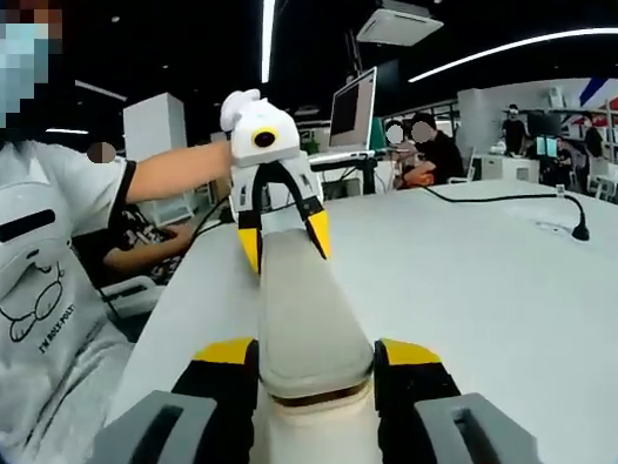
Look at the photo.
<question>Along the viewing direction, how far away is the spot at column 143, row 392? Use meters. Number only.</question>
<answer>0.115</answer>
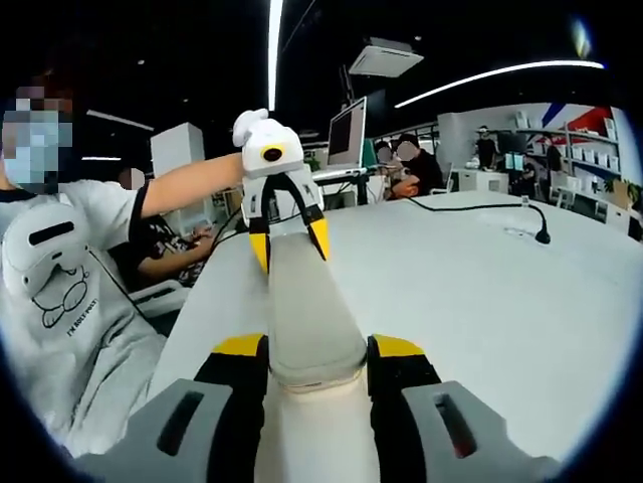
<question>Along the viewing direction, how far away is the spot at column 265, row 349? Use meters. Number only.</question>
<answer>0.094</answer>
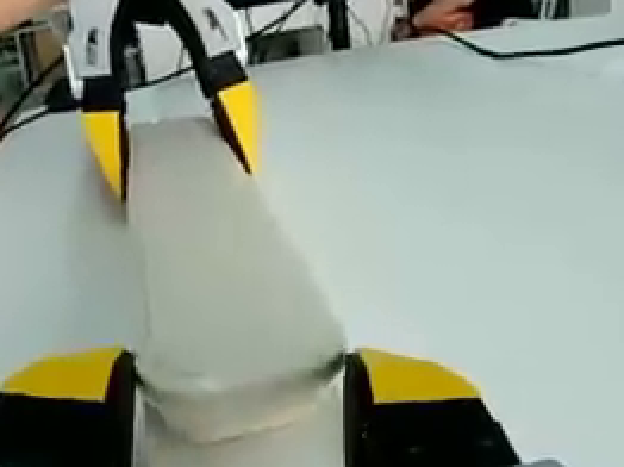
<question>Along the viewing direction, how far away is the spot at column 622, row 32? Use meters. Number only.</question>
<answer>0.678</answer>
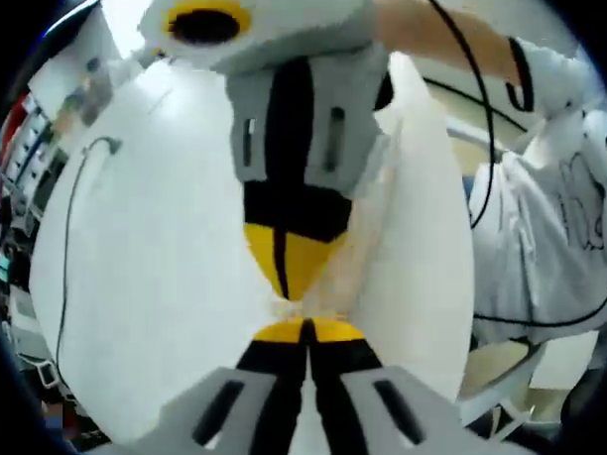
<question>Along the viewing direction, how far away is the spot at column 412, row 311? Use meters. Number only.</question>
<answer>0.141</answer>
